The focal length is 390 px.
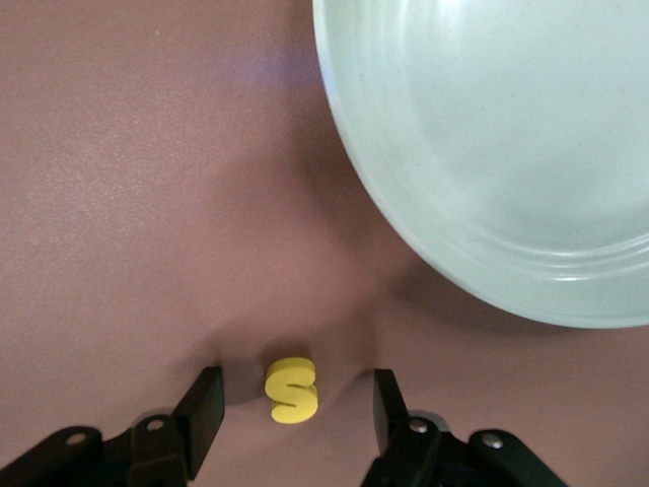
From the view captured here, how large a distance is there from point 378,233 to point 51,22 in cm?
13.1

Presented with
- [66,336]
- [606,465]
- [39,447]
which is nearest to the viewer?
[39,447]

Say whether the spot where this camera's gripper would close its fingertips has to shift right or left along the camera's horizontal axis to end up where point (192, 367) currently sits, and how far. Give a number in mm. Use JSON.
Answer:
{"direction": "left", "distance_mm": 43}

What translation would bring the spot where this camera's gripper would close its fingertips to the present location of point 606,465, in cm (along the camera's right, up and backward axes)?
(13.9, -4.1, -1.4)

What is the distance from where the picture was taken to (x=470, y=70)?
0.134m

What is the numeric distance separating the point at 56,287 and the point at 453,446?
148 millimetres

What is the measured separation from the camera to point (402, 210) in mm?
121

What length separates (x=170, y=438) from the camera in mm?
108

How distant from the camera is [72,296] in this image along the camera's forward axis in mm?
147

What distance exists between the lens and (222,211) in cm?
14.4

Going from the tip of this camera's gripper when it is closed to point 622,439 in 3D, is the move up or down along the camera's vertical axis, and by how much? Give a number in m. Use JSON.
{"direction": "down", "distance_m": 0.028}

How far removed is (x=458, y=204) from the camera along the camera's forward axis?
14.0 cm

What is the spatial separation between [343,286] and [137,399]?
0.311 feet

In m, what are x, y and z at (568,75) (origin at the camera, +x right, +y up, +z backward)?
(0.085, 0.059, -0.136)

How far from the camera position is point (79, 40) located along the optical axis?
129 mm

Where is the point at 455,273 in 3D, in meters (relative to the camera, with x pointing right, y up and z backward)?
(0.040, -0.009, -0.123)

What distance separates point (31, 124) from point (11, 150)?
12 mm

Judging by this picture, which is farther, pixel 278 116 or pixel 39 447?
pixel 278 116

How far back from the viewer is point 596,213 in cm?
14.6

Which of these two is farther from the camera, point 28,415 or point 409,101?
point 28,415

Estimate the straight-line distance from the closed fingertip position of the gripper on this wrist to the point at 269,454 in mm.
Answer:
33

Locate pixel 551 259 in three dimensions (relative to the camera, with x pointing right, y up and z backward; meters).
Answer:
(0.084, -0.005, -0.145)

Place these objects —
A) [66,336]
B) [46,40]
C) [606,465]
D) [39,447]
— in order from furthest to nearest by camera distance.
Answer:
[606,465]
[66,336]
[46,40]
[39,447]

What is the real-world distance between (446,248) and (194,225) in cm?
9.0

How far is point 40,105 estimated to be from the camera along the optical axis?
0.435 ft

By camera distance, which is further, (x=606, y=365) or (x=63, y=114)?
(x=606, y=365)

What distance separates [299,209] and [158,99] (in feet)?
0.202
